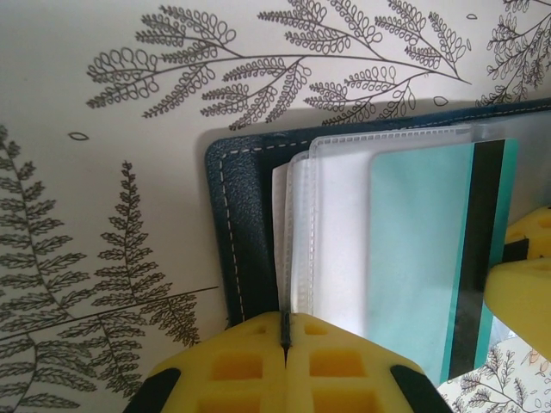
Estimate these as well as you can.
point (87, 320) depth from viewpoint - 7.4 centimeters
point (504, 16) depth from viewpoint - 11.0 centimeters
point (216, 197) depth from viewpoint - 8.0 centimeters
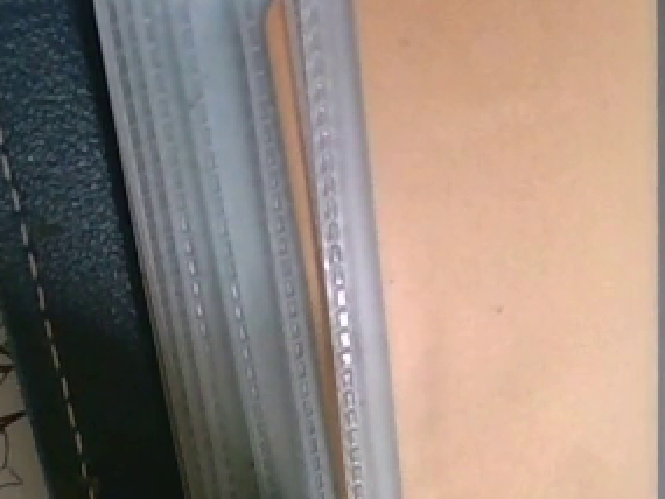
point (94, 455) depth from viewpoint - 8.4 centimeters
point (596, 266) depth from viewpoint - 9.8 centimeters
point (397, 315) depth from viewpoint - 8.6 centimeters
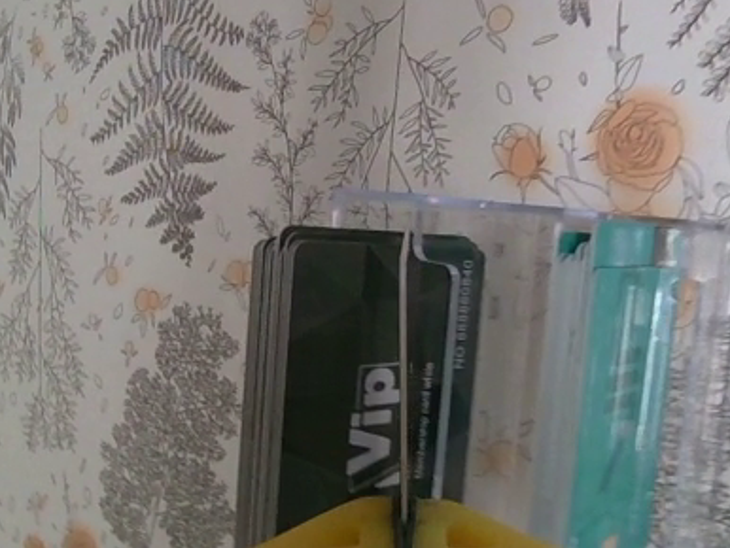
point (481, 16) depth from viewpoint - 25.4 centimeters
point (220, 520) depth from viewpoint - 32.8 centimeters
point (672, 503) depth from viewpoint - 22.5 centimeters
